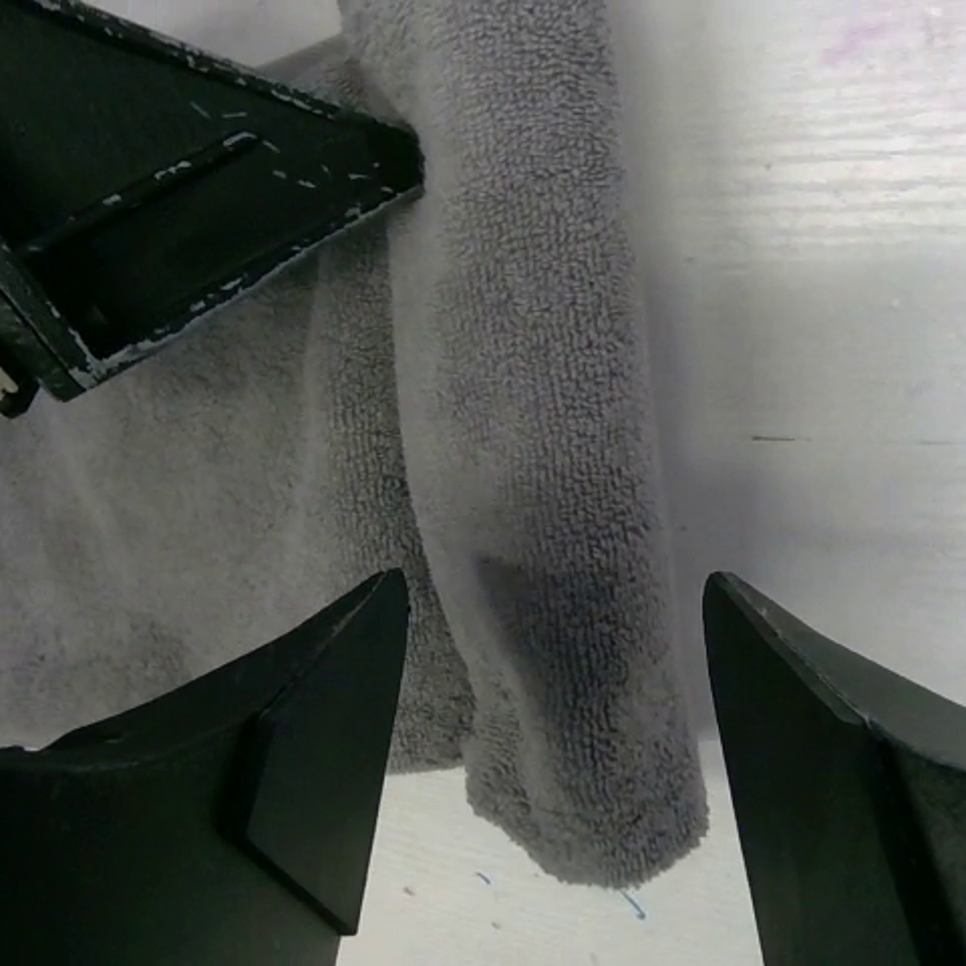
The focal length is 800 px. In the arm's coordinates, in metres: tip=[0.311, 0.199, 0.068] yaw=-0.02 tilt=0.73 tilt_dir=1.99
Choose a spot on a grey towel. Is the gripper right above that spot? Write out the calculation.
Grey towel: at (421, 403)
Where the gripper would land: (572, 575)
Offset right in the picture ~ -0.036 m
Offset up in the picture ~ 0.032 m
Picture right, in the arm's axes = (cos(yaw), sin(yaw)) = (cos(-0.02), sin(-0.02)) = (1.000, -0.020)
Picture up, in the arm's axes = (-sin(yaw), cos(yaw)) = (0.020, 1.000)
Move = offset right * picture right + offset up * picture up = -0.036 * (1.000, -0.020) + 0.032 * (0.020, 1.000) = (-0.035, 0.033) m
Goal = tip + move = (0.311, 0.199) + (-0.035, 0.033) = (0.276, 0.232) m
Distance to move = sqrt((-0.035)**2 + 0.033**2) = 0.048 m
Lined up (within 0.02 m)? 0.048 >= 0.02, so no
